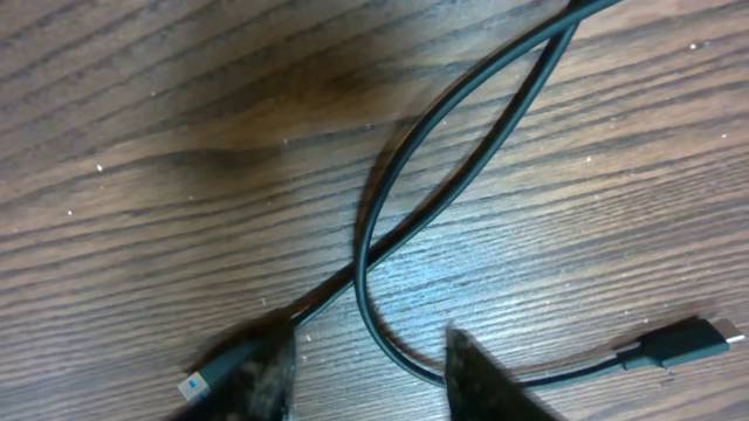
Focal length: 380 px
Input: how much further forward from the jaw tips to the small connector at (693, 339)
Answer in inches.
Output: 1.5 inches
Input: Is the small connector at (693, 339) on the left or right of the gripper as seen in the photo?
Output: right
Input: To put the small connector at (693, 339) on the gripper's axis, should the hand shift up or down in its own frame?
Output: down
